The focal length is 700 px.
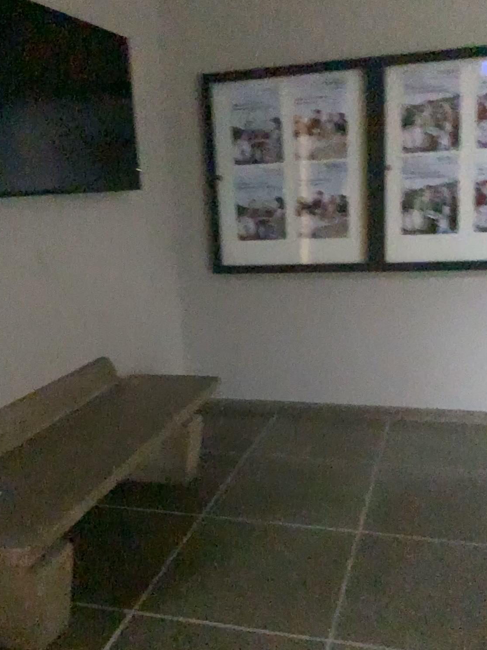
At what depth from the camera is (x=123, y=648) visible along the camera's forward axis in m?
2.17

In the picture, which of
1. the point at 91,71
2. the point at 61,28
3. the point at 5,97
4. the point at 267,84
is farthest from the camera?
the point at 267,84

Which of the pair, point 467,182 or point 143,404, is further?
point 467,182

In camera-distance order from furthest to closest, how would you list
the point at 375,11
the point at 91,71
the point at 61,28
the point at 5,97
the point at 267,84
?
the point at 267,84 → the point at 375,11 → the point at 91,71 → the point at 61,28 → the point at 5,97

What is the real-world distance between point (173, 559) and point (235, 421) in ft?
5.00

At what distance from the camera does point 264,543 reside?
2.76m

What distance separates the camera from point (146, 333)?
3898 mm

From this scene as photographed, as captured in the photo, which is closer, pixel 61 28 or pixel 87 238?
pixel 61 28

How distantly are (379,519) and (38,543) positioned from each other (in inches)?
58.2

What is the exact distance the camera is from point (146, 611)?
2.35 meters

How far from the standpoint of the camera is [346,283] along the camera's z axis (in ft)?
13.2

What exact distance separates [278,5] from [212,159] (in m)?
0.90

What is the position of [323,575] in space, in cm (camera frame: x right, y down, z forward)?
(29, 91, 252)

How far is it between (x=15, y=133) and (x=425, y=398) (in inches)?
104

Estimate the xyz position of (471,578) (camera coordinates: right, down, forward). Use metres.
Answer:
(0.80, 0.90, 2.45)

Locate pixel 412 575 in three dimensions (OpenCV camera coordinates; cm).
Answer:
(61, 90, 249)

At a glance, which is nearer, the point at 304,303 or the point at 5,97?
the point at 5,97

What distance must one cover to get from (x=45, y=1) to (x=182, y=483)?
2.19m

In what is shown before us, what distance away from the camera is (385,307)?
3.99 m

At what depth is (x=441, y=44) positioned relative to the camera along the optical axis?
3.61 m

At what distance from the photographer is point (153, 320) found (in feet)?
13.0

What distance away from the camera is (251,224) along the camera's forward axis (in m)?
4.12

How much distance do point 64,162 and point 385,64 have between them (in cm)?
184
